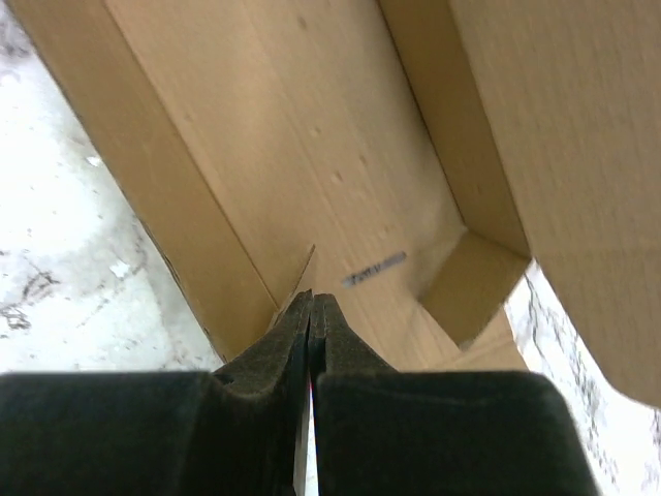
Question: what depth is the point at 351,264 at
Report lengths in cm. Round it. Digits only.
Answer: 17

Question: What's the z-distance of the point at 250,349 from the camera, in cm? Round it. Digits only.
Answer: 9

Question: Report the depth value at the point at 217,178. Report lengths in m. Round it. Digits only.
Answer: 0.16

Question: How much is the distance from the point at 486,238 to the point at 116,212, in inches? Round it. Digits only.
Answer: 6

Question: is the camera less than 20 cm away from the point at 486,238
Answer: yes

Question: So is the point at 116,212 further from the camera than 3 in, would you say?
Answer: yes

